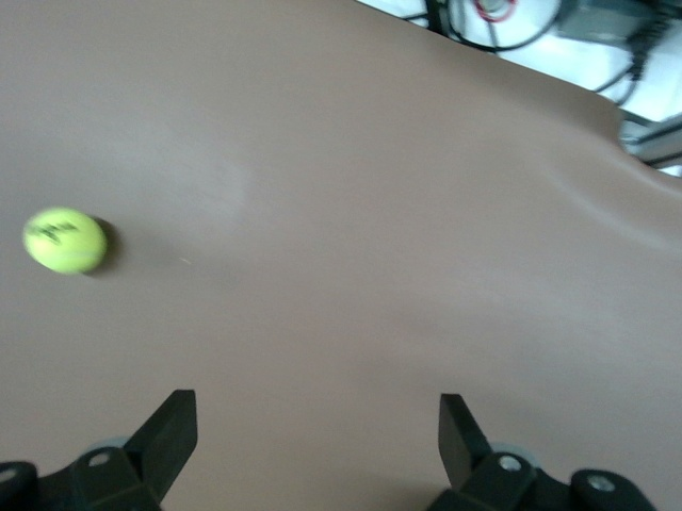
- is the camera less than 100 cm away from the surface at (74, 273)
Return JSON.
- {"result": true}
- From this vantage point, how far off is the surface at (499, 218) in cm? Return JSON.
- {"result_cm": 48.1}
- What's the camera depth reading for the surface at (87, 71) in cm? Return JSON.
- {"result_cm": 48.0}
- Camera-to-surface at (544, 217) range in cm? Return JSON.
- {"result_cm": 48.1}
